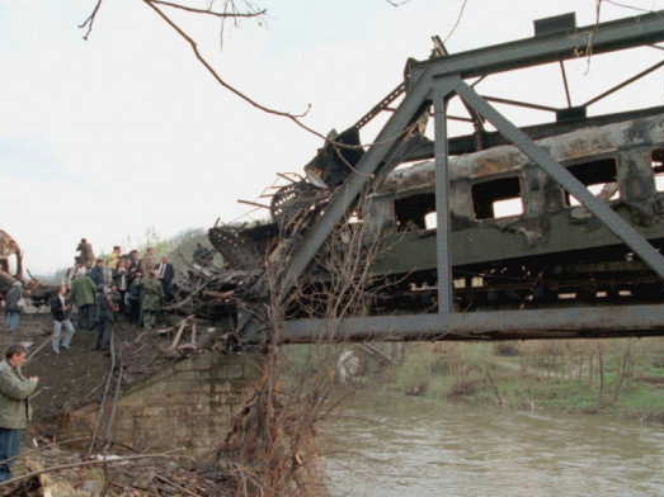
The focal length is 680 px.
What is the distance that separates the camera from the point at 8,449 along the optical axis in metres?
7.06

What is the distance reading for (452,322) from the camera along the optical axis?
9647 mm

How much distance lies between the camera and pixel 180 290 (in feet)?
48.2

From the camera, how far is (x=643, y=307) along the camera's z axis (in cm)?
868

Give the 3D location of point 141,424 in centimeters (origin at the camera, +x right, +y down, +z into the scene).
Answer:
(-349, 322, 1244)

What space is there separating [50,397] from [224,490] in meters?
5.73

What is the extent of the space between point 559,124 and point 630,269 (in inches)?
123

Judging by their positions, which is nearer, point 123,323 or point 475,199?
point 475,199

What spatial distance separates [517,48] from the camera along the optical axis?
979cm

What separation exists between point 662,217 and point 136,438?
951 cm

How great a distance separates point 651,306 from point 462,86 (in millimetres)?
4008

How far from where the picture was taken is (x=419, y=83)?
10.2 meters

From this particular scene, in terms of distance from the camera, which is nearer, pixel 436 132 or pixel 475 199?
pixel 436 132

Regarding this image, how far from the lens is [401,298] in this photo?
42.6ft

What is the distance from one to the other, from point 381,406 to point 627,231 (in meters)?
23.6

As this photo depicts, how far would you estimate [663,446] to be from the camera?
20475mm

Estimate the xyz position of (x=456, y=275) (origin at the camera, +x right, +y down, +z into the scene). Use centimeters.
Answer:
(226, 50, 1236)

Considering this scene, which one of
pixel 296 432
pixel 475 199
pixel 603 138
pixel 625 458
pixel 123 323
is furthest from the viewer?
pixel 625 458

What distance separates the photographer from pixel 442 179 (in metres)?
9.68

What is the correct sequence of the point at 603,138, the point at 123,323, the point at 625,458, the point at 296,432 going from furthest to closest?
the point at 625,458, the point at 123,323, the point at 603,138, the point at 296,432

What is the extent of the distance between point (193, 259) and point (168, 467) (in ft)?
23.1

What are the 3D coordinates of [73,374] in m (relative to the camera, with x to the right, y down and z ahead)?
(-5.06, 2.47, 13.29)

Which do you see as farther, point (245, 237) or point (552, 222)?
point (245, 237)
